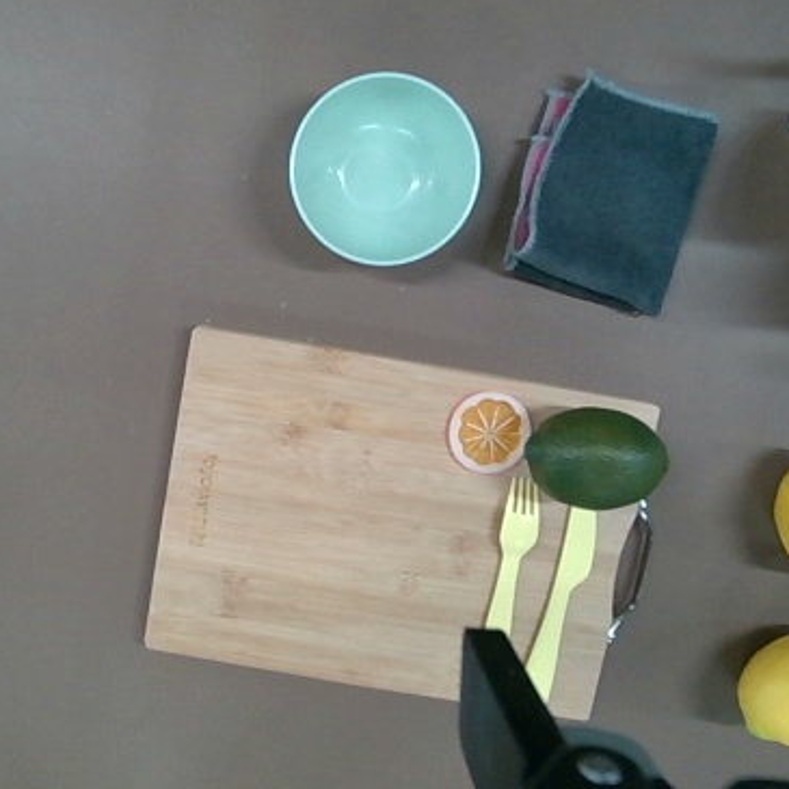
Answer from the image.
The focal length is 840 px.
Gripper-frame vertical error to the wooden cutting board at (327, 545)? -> The up/down move of the end effector in its own frame that lines it up with the wooden cutting board at (327, 545) is 13.2 centimetres down.
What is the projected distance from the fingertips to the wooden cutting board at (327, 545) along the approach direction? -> The along-axis distance from the fingertips to the wooden cutting board at (327, 545) works out to 41.4 centimetres.
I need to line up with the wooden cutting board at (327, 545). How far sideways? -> To be in line with the wooden cutting board at (327, 545), the fingertips should slide 5.0 centimetres to the right.
